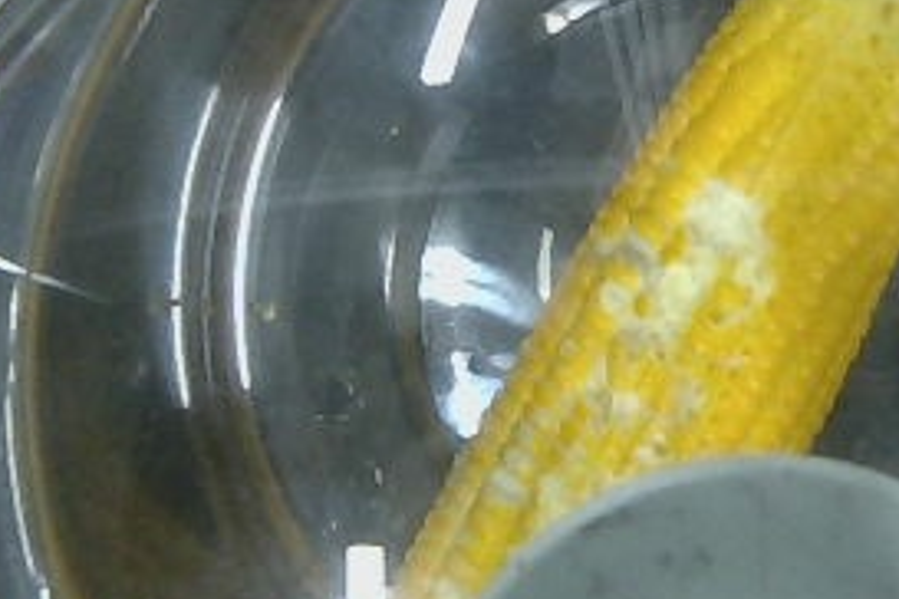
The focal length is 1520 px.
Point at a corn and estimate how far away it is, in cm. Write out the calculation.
Position in the image: (709, 311)
Endpoints: (601, 211), (854, 351)
Apparent span = √((854 − 601)² + (351 − 211)²) = 289 px
Physical span ≈ 4.6 cm
Distance = focal length × physical span ÷ apparent span = 1520 × 4.6 ÷ 289 = 24.2 cm
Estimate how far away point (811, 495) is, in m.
0.153
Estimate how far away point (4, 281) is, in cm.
21.1
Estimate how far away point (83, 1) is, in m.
0.198
